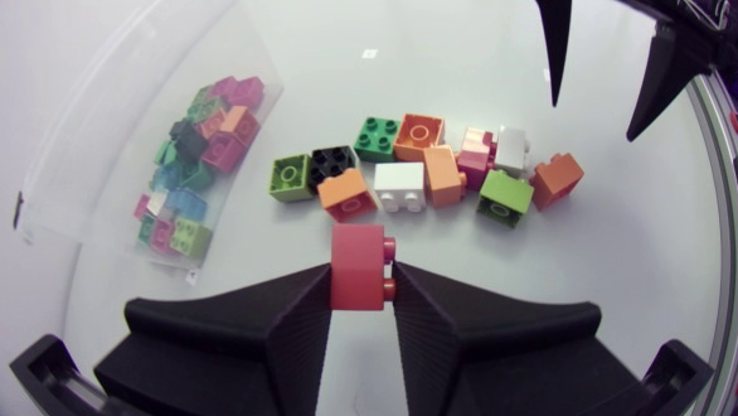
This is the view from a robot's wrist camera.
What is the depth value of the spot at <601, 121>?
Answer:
Roughly 7.3 in.
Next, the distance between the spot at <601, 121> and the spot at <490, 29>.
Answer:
Straight line: 6.4 in.
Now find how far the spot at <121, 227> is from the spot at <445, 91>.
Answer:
Best guess: 11.3 in.
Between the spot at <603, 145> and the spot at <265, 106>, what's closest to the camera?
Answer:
The spot at <603, 145> is closest.
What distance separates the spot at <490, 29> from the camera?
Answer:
Roughly 10.2 in from the viewpoint.
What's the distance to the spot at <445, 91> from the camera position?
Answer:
Estimated at 9.4 in.
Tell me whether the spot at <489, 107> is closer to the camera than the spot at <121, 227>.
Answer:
no
